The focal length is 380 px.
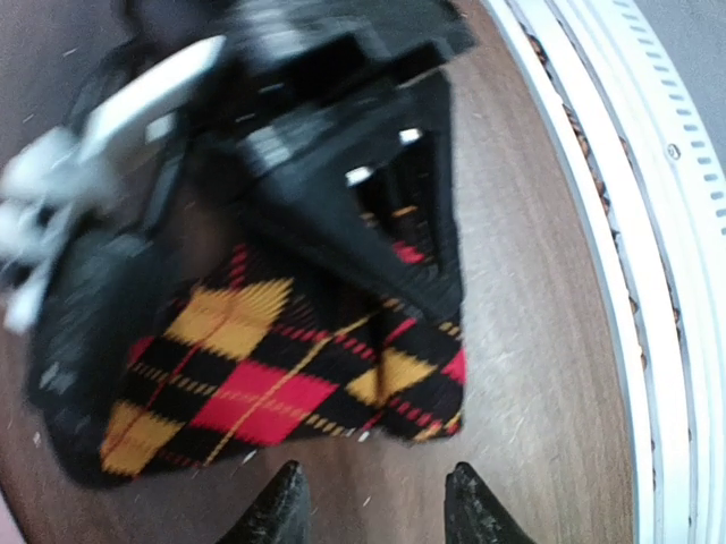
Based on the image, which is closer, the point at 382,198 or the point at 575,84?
the point at 382,198

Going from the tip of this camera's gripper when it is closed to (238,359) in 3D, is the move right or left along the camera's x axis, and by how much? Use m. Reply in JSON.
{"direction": "left", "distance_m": 0.050}

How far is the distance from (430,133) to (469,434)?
11.5 cm

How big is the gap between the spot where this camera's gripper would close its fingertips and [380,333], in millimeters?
53

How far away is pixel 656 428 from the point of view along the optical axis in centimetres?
14.8

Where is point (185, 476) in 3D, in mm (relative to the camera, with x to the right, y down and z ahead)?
(-80, 83, 136)

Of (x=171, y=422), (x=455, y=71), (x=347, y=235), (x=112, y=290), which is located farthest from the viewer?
(x=455, y=71)

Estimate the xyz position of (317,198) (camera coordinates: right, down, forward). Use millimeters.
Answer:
(-12, -19, 83)

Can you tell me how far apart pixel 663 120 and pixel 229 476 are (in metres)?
0.291

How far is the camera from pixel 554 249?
156 mm

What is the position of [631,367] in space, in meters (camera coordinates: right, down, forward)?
(0.123, 0.040, 0.151)

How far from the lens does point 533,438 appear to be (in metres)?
0.145

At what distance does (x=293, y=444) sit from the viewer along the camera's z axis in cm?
14.1

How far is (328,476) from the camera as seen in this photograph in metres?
0.140

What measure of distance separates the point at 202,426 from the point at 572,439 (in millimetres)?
157

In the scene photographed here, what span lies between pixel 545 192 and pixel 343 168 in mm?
114

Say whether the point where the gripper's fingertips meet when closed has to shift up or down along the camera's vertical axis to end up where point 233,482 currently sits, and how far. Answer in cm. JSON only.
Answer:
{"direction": "down", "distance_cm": 3.0}

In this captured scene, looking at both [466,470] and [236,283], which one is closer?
[466,470]

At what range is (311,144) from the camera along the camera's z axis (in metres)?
0.079

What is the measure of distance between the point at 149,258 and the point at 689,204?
245 millimetres

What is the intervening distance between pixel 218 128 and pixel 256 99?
0.016 meters

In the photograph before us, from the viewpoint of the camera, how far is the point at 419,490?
141mm

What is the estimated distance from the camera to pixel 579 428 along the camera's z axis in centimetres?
14.7

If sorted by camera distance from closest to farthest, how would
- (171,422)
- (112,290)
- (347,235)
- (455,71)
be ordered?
(112,290) < (347,235) < (171,422) < (455,71)

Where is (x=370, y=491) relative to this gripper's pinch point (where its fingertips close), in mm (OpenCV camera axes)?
(-2, 32, 47)

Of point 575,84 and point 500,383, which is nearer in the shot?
point 500,383

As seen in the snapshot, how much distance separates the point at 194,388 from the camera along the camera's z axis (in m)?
0.131
